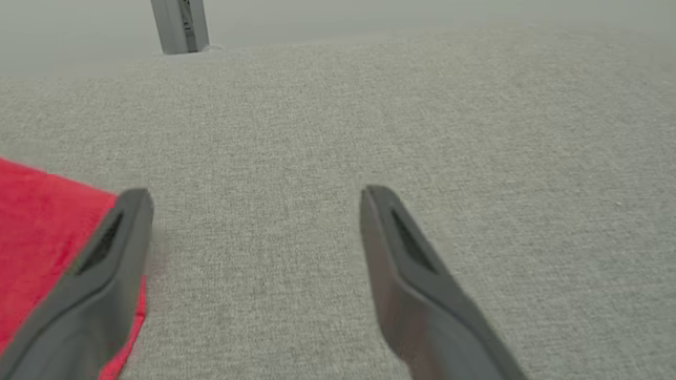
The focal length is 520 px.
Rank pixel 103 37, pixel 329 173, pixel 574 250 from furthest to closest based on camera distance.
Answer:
1. pixel 103 37
2. pixel 329 173
3. pixel 574 250

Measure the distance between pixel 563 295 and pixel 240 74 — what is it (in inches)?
9.57

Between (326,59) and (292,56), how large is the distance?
0.029m

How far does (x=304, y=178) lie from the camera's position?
0.257m

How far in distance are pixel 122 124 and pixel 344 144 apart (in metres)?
0.135

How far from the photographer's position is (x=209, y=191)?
0.808 feet

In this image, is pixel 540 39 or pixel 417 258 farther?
pixel 540 39

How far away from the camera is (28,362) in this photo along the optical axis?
6.2 cm

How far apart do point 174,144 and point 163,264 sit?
9.0 centimetres

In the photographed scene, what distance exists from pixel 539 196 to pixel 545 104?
90mm

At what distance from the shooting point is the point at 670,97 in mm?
340

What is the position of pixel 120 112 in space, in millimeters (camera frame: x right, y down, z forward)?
(-137, -48, 308)

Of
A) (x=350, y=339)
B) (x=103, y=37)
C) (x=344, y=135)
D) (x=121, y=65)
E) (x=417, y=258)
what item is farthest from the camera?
(x=103, y=37)

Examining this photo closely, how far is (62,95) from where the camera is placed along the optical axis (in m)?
0.334

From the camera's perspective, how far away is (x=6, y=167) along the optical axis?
0.604 ft

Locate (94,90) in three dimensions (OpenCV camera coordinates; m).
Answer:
(-0.170, -0.069, 0.340)

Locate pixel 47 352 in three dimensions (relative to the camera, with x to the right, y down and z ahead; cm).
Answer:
(-3.8, 2.1, 6.4)

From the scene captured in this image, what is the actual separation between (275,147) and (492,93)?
14.2cm

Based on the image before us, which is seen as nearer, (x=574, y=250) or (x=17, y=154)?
(x=574, y=250)

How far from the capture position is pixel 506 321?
7.95 inches

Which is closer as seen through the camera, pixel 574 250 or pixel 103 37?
pixel 574 250

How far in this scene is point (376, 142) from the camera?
0.932 ft

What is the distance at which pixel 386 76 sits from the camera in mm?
353
